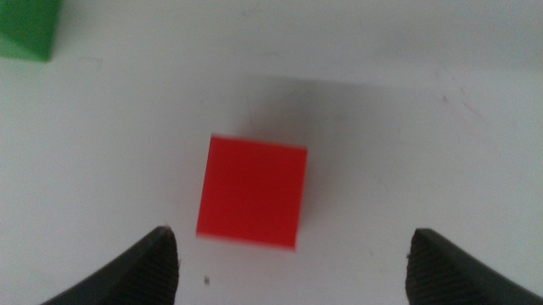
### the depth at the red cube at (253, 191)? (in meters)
roughly 0.189 m

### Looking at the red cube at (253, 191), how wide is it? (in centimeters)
roughly 4.9 cm

